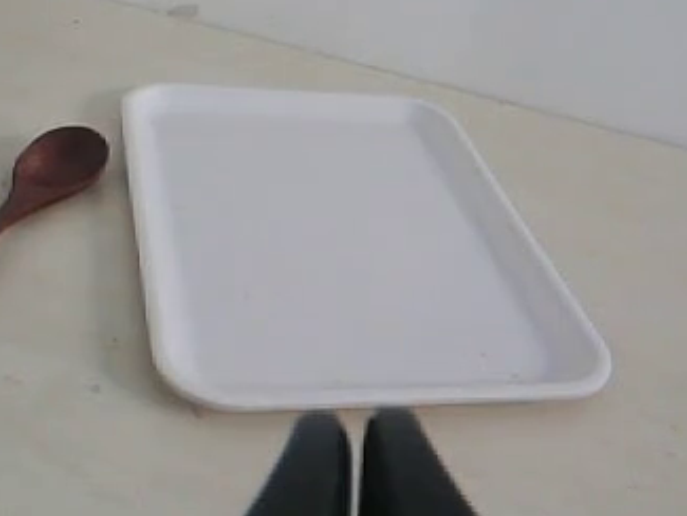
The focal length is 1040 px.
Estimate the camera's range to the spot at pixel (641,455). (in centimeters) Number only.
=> 42.3
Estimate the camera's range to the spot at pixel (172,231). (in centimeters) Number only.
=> 48.8
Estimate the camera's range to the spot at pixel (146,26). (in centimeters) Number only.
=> 68.2
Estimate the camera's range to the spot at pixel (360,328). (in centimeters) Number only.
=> 45.5
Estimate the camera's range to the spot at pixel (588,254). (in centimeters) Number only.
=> 54.5
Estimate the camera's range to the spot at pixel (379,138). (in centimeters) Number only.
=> 60.5
